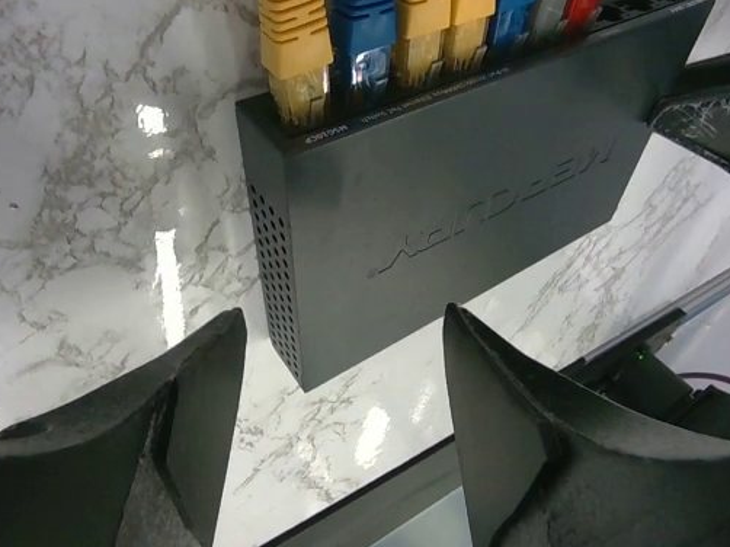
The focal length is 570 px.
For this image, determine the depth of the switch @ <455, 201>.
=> Approx. 7 inches.
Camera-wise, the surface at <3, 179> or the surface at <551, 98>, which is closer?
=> The surface at <3, 179>.
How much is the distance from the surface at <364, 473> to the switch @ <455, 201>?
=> Approx. 10 inches.
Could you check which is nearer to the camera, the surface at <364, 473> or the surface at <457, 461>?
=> The surface at <364, 473>.
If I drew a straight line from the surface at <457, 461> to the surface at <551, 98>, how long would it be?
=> Approx. 14 inches.
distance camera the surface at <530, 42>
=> Approx. 6 inches.
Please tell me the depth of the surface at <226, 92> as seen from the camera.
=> Approx. 5 inches.
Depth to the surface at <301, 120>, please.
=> Approx. 5 inches.
